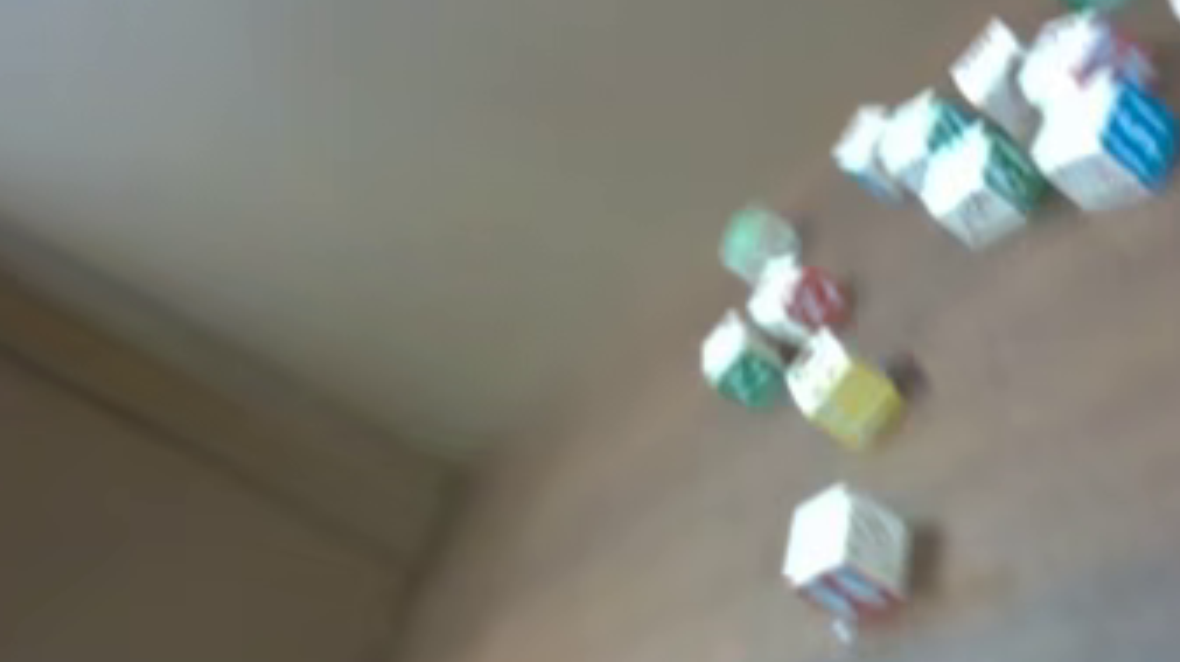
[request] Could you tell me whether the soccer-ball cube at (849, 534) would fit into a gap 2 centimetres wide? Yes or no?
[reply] No
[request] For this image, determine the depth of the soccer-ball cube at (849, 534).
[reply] 385 millimetres
